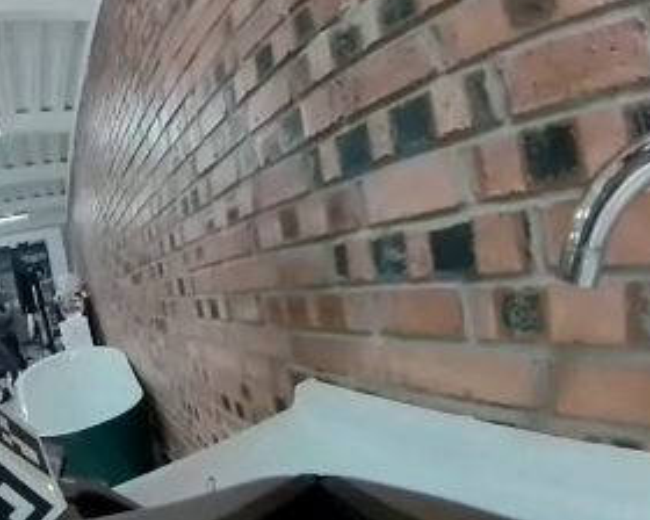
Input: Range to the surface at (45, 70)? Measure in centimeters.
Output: Approximately 231.8 centimeters
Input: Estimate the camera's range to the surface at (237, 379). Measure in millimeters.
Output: Approximately 717 millimeters
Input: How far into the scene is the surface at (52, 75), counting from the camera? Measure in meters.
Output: Approximately 2.416 meters
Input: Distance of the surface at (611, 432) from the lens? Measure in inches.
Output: Approximately 8.4 inches
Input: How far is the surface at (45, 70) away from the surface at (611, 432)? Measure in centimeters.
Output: Approximately 372.9 centimeters
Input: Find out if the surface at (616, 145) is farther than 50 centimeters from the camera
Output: No
